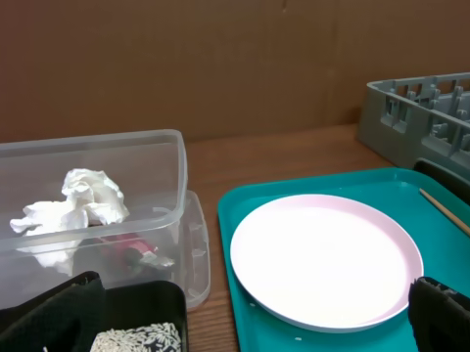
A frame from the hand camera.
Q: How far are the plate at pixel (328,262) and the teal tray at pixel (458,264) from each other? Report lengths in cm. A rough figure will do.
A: The real-world distance between the plate at pixel (328,262) and the teal tray at pixel (458,264) is approximately 13 centimeters.
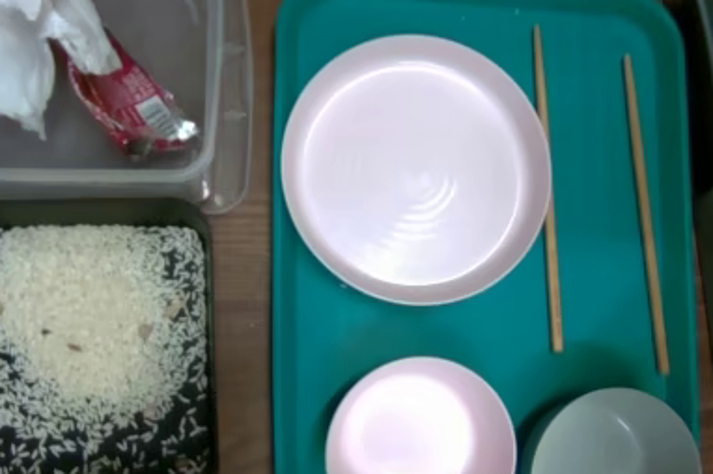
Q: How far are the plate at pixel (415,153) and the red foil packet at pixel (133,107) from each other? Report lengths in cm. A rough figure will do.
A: The real-world distance between the plate at pixel (415,153) and the red foil packet at pixel (133,107) is approximately 19 centimeters.
